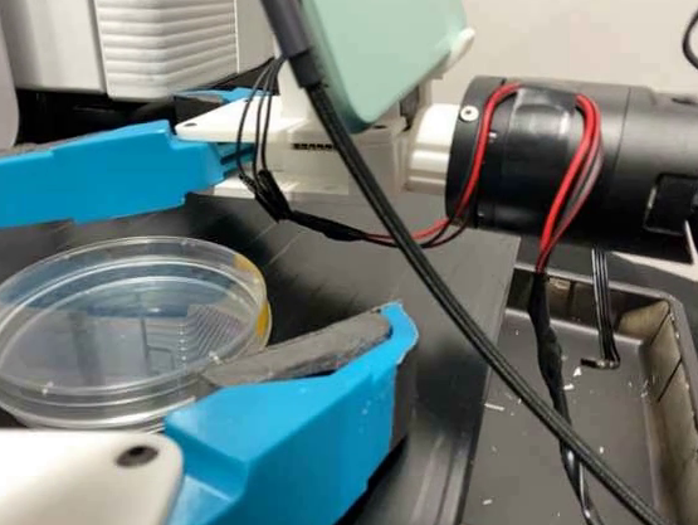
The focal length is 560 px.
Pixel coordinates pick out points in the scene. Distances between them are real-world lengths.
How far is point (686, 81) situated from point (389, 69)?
0.516m

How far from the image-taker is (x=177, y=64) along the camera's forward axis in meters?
0.364

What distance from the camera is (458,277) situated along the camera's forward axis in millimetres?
252

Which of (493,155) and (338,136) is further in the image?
(493,155)

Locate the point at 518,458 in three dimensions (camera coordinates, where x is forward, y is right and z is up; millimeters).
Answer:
(363, 106, -122)

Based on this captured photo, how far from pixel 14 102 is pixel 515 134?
29.1 centimetres

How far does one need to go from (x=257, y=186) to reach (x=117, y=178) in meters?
0.065

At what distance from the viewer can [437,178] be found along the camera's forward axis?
0.201m

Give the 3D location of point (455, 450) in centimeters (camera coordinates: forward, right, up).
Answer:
(16.1, 3.0, -5.2)

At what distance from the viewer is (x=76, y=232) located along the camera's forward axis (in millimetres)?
273

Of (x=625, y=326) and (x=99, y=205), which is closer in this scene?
(x=99, y=205)

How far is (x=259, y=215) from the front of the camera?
0.993ft

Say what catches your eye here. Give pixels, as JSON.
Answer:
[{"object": "petri dish", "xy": [102, 329]}]

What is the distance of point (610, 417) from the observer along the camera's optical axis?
1.326 ft

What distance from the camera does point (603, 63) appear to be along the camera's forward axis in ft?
1.850

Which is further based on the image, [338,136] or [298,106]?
[298,106]

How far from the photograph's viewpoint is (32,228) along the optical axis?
0.274 metres

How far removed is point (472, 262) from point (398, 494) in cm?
14.1
